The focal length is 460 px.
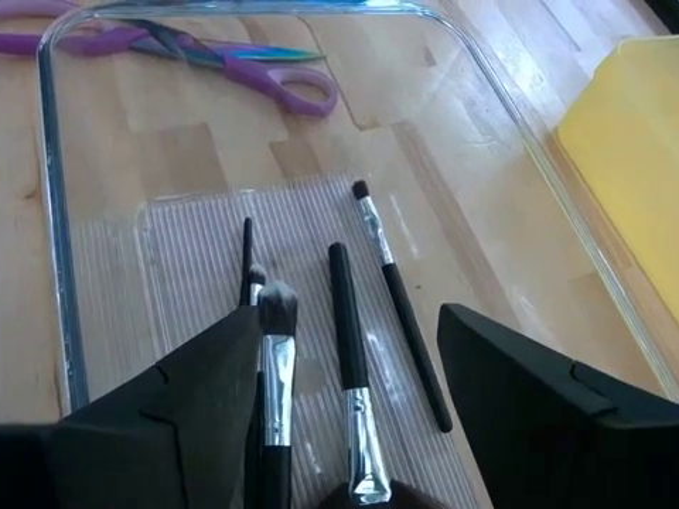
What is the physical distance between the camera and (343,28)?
323 mm

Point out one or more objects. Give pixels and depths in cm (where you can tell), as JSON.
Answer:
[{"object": "brushes", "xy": [347, 340], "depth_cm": 21.5}, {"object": "clear tray", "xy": [55, 283]}]

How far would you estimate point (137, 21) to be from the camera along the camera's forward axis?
0.271 metres

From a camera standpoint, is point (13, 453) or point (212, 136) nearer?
point (13, 453)

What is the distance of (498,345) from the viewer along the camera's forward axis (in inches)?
3.47

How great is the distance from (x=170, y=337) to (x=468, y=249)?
0.552 ft

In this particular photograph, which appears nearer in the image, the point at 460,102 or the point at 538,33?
the point at 460,102

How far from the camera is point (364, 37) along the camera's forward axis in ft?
1.067

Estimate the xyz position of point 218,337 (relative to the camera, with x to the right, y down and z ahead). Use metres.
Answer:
(-0.023, 0.016, 0.087)

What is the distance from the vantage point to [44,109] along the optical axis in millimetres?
232

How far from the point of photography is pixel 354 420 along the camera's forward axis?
20.1cm

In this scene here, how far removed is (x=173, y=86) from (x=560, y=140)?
262 millimetres

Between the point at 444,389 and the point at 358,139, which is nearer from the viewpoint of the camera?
the point at 444,389

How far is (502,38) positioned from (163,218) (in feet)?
0.982

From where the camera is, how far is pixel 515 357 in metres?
0.083

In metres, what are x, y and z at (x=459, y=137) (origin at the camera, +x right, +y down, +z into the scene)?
(0.078, -0.077, 0.307)

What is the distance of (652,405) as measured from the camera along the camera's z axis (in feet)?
0.220
